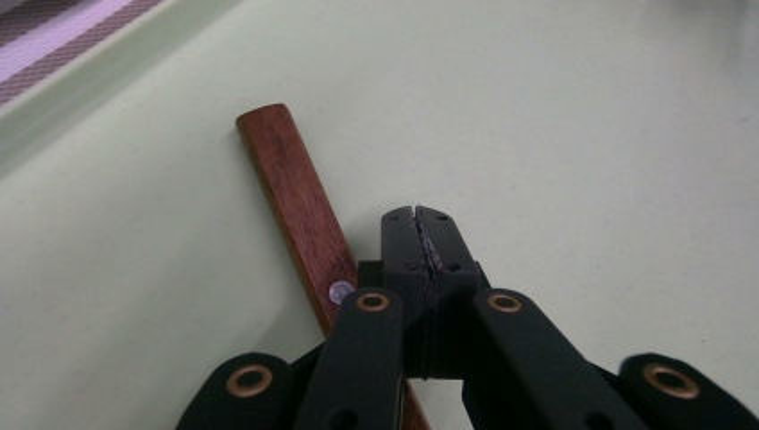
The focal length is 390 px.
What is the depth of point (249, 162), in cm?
12.0
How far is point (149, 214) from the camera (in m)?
0.107
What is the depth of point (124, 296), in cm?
9.8
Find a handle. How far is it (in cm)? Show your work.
Position in the image: (299, 203)
Endpoints: (281, 225), (329, 205)
Apparent span = √((329 − 281)² + (225 − 205)²) = 52 px
Physical span ≈ 1.4 cm
Distance = focal length × physical span / apparent span = 390 × 1.4 / 52 = 10.5 cm
